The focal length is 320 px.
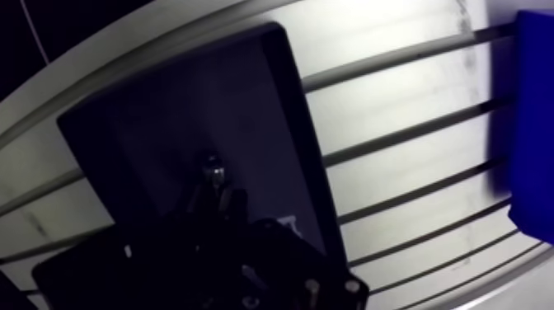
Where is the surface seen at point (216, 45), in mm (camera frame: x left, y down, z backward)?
(26, -54, -136)

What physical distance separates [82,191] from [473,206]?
11.90 inches

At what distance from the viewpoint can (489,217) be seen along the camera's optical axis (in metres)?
0.23

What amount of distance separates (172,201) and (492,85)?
0.742 feet

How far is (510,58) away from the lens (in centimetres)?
16.1

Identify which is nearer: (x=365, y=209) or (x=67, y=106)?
(x=67, y=106)

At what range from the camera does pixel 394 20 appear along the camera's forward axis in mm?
151

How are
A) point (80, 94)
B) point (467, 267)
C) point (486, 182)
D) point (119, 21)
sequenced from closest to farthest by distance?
point (119, 21), point (80, 94), point (486, 182), point (467, 267)

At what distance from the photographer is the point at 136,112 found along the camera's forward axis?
0.539 ft

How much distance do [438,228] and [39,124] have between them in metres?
0.31

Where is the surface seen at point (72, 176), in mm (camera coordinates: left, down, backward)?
(146, 10, -195)

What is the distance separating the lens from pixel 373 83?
0.17 metres

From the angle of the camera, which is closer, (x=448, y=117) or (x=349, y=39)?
(x=349, y=39)

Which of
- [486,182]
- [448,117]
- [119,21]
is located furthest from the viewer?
[486,182]

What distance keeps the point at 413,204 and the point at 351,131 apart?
0.08 meters

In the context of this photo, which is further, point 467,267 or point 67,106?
point 467,267

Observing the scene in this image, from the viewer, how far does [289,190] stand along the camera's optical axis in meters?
0.19

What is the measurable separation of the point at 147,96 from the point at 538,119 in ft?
0.80

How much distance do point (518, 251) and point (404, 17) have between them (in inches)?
11.27

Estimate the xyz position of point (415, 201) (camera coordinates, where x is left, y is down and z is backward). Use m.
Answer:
(-0.103, 0.028, -0.213)

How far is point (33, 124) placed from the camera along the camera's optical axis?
17.2 centimetres

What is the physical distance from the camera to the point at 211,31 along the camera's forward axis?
154 millimetres

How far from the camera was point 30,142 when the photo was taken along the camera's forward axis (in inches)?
6.83
